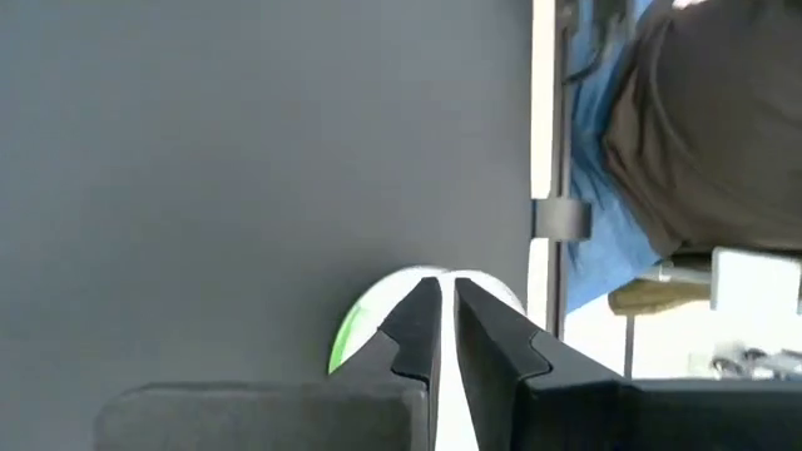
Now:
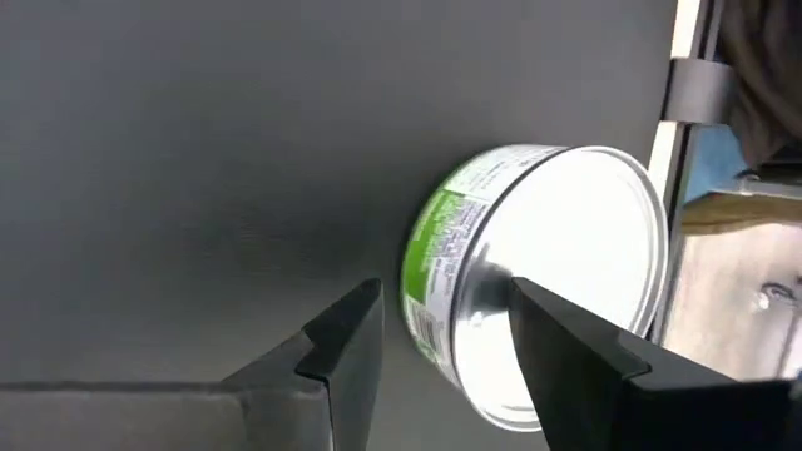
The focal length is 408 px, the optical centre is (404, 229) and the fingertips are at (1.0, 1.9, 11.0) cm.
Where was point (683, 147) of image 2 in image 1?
[557, 258]
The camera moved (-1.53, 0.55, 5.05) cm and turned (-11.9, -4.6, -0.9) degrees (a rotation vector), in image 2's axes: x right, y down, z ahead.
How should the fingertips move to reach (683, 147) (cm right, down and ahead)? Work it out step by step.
Match in image 1: (557, 258)
Lens distortion: small
Without the rotation = (557, 258) rotated by (11.9, 4.6, 0.9) degrees = (597, 175)
Shift in x = 597 − 683 = -86 px
Pixels from centre = 597 − 404 = 193 px
Depth = (focal length × move right − pixels from centre × move ahead) / shift = (408 × (-1.53) − 193 × 5.05) / (-86) = (-624.24 − 974.65) / (-86) = -1598.89 / (-86) = 18.6 cm
Right of the camera ≈ 12.9 cm
Down from the camera ≈ -3.8 cm
From the fingertips = (right, down, depth) − fingertips = (12.9, -3.8, 18.6) − (1.0, 1.9, 11.0) = (11.9, -5.7, 7.6) cm
Between the fingers? no
